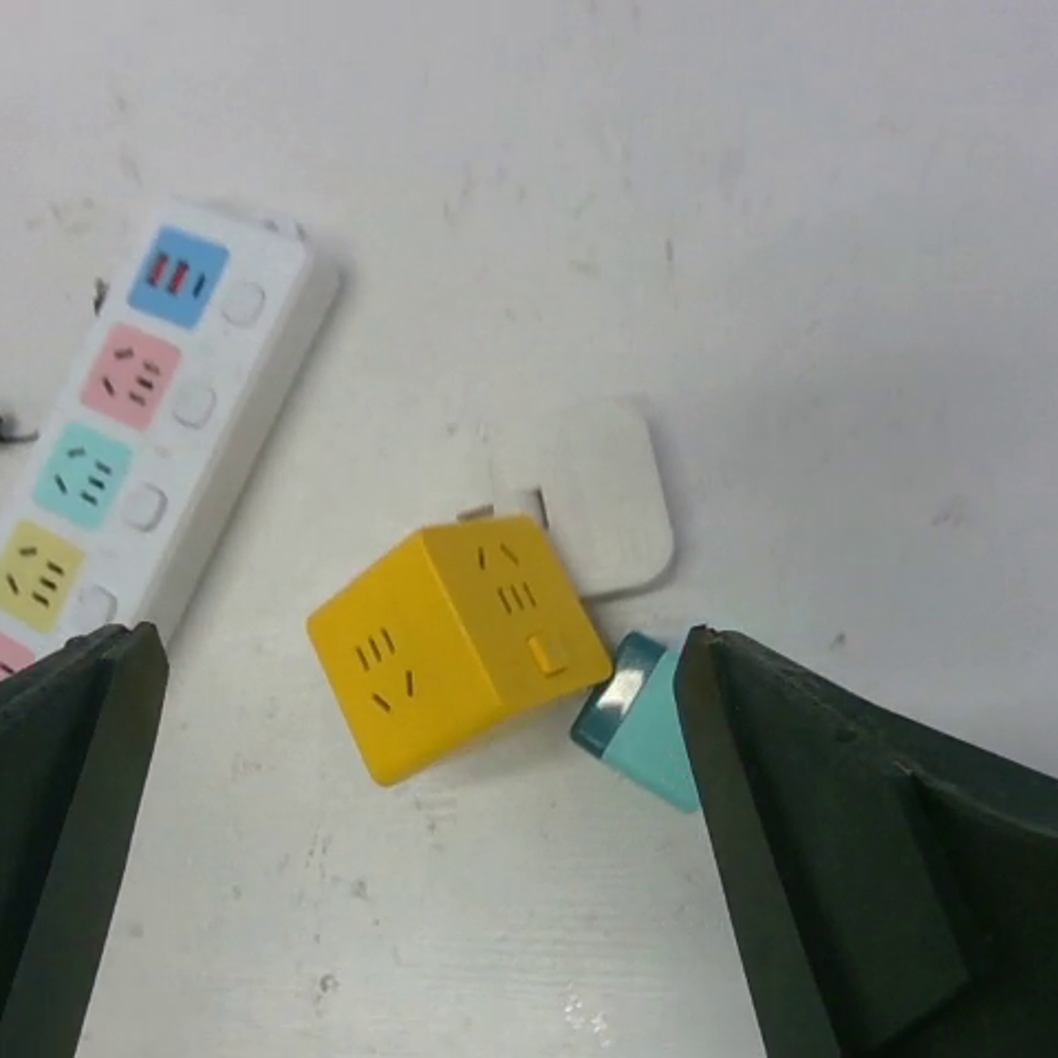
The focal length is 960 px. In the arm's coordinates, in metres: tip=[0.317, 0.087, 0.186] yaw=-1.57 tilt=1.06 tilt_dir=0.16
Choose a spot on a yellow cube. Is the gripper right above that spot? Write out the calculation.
Yellow cube: at (457, 640)
Where the gripper would land: (550, 665)
Offset right in the image ~ -0.023 m
Offset up in the image ~ 0.007 m
Image right, in the arm's axes = (cos(yaw), sin(yaw)) = (cos(-1.57), sin(-1.57)) = (0.001, -1.000)
Image up, in the arm's axes = (-sin(yaw), cos(yaw)) = (1.000, 0.001)
Move = offset right * image right + offset up * image up = -0.023 * (0.001, -1.000) + 0.007 * (1.000, 0.001) = (0.007, 0.023) m
New position = tip + move = (0.317, 0.087) + (0.007, 0.023) = (0.324, 0.110) m
Distance to move = sqrt(0.007**2 + 0.023**2) = 0.024 m
Lined up (within 0.02 m)? 0.024 >= 0.02, so no
